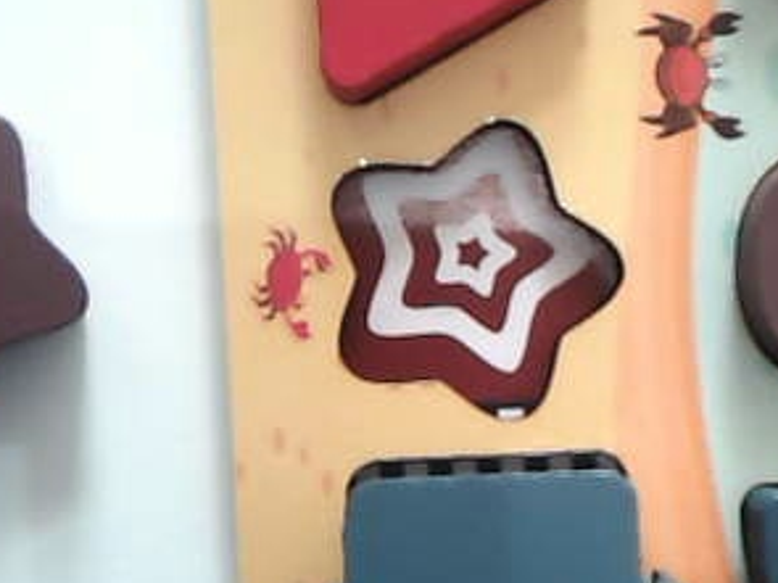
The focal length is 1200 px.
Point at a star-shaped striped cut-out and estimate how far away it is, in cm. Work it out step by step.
Location: (473, 270)
Edge pixels: (344, 325), (603, 235)
Size in the image = sqrt((603 - 344)**2 + (325 - 235)**2) = 274 px
Real size ~ 3.3 cm
Depth = focal length * real size / size in the image = 1200 * 3.3 / 274 = 14.5 cm
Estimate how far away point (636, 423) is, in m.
0.146
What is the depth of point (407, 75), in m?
0.137
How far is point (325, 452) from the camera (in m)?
0.143
